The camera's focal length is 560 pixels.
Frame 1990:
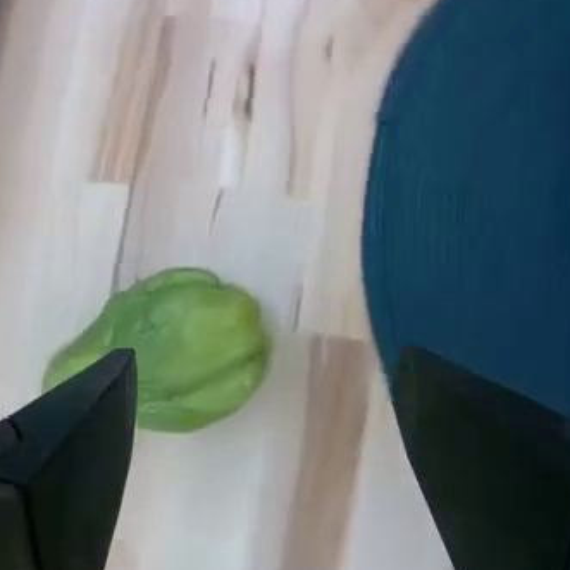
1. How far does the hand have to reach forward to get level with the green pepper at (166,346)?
9.8 cm
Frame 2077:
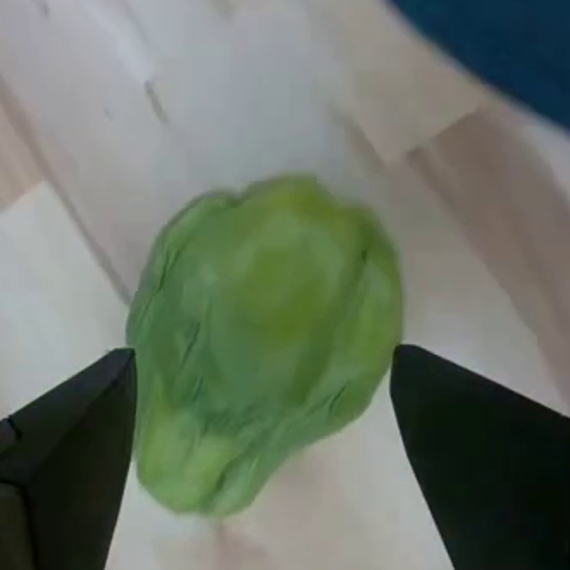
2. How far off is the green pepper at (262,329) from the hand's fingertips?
1.4 cm
